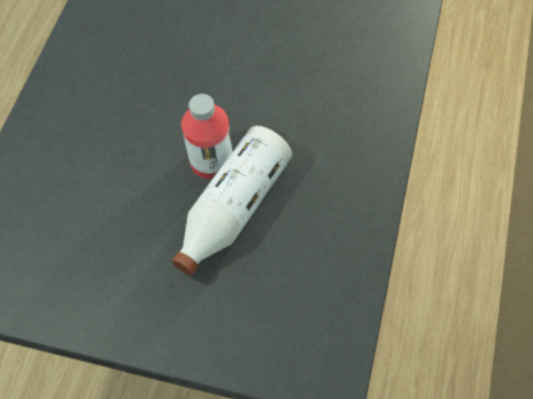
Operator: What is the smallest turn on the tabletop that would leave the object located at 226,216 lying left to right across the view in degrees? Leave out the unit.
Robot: 59
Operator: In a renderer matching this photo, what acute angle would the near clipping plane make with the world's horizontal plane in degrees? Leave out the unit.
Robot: 29
